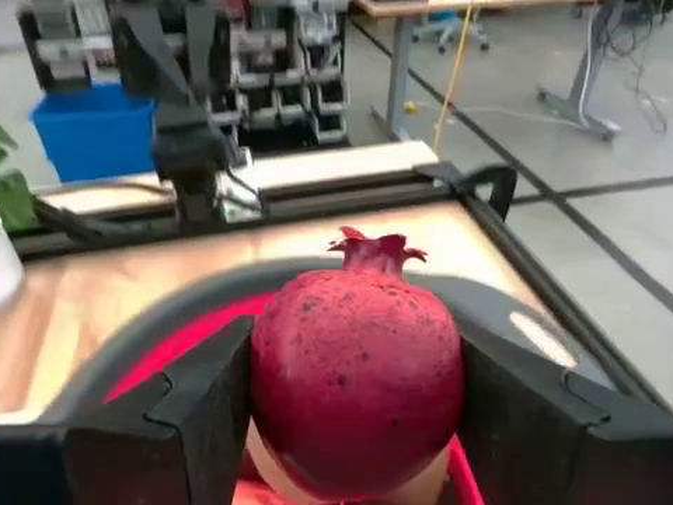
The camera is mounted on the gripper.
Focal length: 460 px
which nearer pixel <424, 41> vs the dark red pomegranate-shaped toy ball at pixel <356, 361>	The dark red pomegranate-shaped toy ball at pixel <356, 361>
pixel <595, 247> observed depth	1.9 metres
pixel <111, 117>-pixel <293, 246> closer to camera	Pixel <293, 246>
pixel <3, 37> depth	3.3 metres
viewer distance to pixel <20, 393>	0.4 metres
